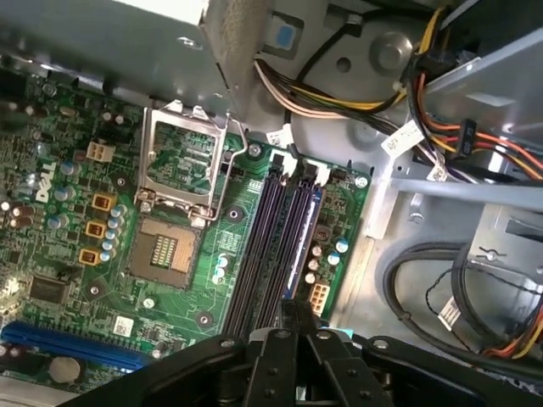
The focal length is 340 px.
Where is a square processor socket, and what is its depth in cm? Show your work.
Pixel: (165, 249)
Edges: (133, 245), (194, 260)
Size in the image = √((194 - 133)² + (260 - 245)²) = 63 px
True size ≈ 4.1 cm
Depth = focal length × true size / size in the image = 340 × 4.1 / 63 = 22.1 cm
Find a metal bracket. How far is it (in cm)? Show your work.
Pixel: (153, 192)
Edges: (141, 151), (231, 170)
Size in the image = √((231 - 141)² + (170 - 151)²) = 92 px
True size ≈ 5.4 cm
Depth = focal length × true size / size in the image = 340 × 5.4 / 92 = 20.0 cm
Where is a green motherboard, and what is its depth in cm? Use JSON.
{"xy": [103, 269], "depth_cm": 22.1}
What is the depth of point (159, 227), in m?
0.216
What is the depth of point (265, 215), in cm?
21.4
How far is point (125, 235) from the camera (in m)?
0.218
